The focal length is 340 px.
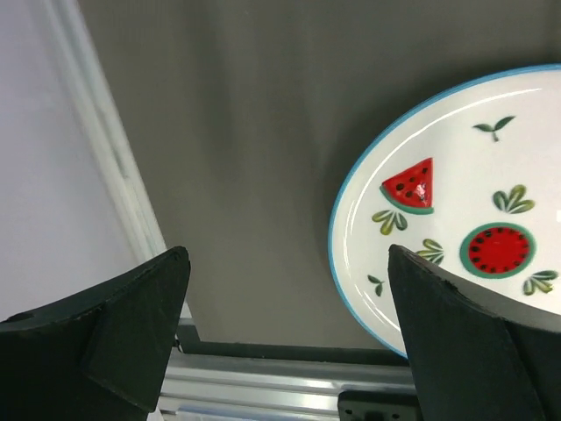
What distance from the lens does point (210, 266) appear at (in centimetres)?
28.2

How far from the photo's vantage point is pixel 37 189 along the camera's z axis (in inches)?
10.82

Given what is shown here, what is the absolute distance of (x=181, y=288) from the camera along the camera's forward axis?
140 millimetres

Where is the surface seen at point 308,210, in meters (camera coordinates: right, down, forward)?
(0.017, -0.001, 0.238)

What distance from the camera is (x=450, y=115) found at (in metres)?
0.18

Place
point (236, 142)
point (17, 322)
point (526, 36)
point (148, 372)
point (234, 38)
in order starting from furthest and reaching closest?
point (236, 142) → point (234, 38) → point (526, 36) → point (148, 372) → point (17, 322)

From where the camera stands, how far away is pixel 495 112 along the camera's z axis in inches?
6.98

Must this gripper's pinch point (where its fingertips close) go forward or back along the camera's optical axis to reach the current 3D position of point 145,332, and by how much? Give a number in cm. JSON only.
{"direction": "back", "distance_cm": 4.4}

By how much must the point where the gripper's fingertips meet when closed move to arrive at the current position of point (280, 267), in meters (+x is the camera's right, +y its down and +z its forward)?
(-0.005, 0.024, 0.117)

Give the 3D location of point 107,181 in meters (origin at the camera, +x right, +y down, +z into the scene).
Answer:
(-0.163, -0.027, 0.312)

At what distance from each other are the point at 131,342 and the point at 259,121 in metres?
0.16

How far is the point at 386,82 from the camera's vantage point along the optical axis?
0.19 meters

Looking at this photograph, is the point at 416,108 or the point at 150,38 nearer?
the point at 416,108

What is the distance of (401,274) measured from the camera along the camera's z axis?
5.17 inches

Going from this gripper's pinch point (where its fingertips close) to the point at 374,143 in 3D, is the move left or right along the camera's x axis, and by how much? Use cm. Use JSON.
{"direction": "right", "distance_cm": 4.8}

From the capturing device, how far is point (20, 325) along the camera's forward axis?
6.6 centimetres

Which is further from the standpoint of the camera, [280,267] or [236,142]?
[280,267]

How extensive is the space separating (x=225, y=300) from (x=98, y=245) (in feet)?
0.46

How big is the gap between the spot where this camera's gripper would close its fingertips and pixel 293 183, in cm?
9.2

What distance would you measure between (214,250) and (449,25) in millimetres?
214

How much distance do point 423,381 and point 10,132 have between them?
0.32 metres

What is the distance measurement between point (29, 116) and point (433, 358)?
32.5 centimetres

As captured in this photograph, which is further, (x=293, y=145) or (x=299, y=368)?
(x=299, y=368)

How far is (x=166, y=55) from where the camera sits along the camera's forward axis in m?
0.22

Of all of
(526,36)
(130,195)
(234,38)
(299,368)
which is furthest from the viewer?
(299,368)

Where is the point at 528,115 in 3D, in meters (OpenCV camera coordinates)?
(0.125, -0.049, 0.175)

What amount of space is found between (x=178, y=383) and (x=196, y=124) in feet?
0.92
